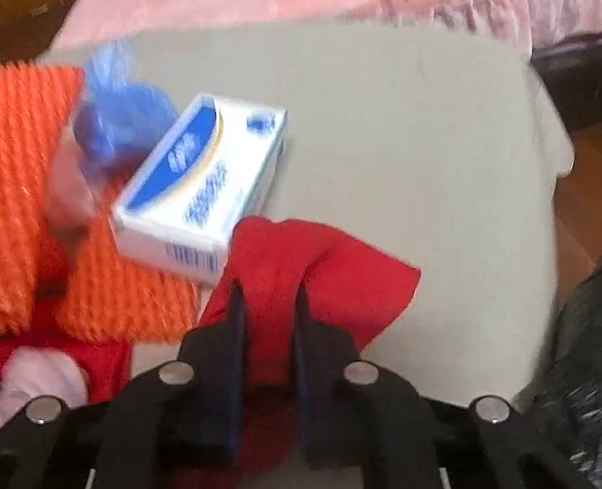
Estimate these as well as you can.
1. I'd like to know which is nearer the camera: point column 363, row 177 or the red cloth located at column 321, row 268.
The nearer one is the red cloth located at column 321, row 268.
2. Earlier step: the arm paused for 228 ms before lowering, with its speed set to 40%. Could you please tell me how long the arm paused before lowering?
228 ms
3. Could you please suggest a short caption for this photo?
Gripper reaching into colourful clutter
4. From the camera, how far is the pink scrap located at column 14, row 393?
13.3 centimetres.
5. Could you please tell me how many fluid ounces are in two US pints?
32 fluid ounces
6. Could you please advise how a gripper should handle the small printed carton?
Grip it gently by its opposite sides so that the cardboard isn't crushed.
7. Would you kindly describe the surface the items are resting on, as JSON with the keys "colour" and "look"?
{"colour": "light grey-beige", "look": "plain, with rounded corners"}
